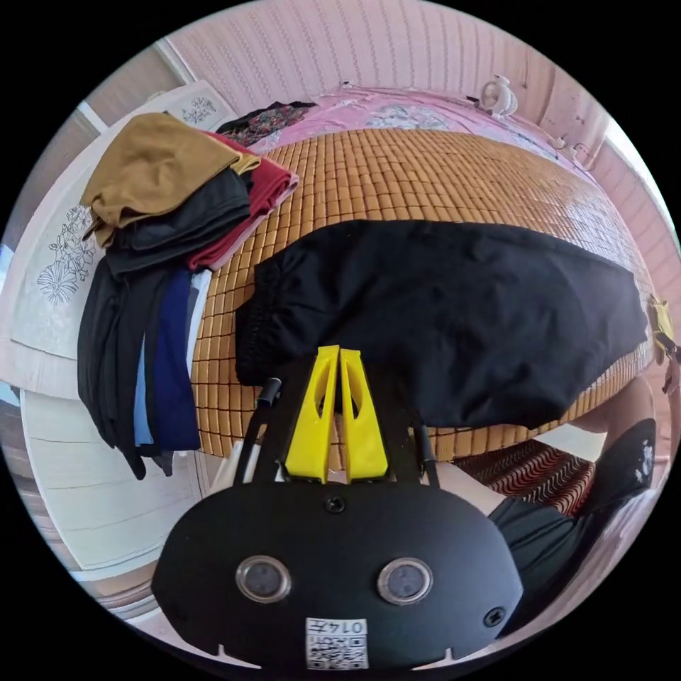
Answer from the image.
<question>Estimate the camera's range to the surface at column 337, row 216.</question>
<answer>It's roughly 12.0 inches from the lens.</answer>
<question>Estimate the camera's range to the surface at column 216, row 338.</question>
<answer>It's roughly 11.6 inches from the lens.</answer>
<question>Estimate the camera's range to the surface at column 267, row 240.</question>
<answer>It's roughly 12.6 inches from the lens.</answer>
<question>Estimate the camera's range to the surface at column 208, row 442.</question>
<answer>It's roughly 10.3 inches from the lens.</answer>
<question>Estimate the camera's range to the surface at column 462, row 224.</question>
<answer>It's roughly 9.6 inches from the lens.</answer>
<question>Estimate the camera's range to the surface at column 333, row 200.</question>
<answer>It's roughly 12.4 inches from the lens.</answer>
